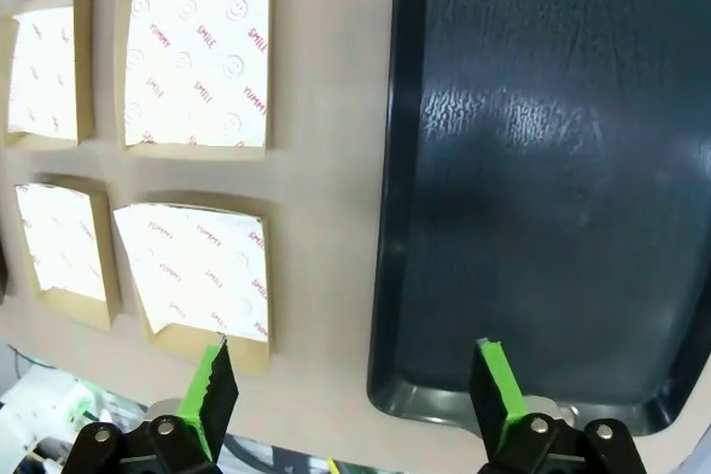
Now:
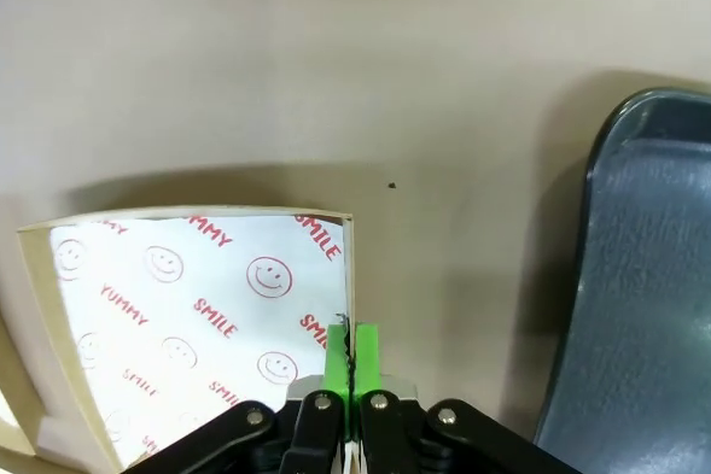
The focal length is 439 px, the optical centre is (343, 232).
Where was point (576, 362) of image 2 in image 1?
[431, 69]
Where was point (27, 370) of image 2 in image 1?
[95, 96]
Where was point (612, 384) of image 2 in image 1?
[466, 97]
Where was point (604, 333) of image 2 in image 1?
[448, 49]
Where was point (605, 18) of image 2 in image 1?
out of view
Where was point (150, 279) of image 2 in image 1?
[193, 7]
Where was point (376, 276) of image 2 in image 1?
[307, 4]
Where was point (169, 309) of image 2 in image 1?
[199, 23]
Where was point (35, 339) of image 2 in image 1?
[110, 68]
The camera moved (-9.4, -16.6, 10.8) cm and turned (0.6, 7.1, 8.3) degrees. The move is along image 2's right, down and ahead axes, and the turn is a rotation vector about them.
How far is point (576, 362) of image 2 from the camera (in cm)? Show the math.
In image 1: (431, 69)
Lens distortion: too large to triangulate
Estimated depth ≈ 16.7 cm
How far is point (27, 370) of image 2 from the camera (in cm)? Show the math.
In image 1: (95, 96)
Lens distortion: too large to triangulate
Estimated depth ≈ 20.3 cm
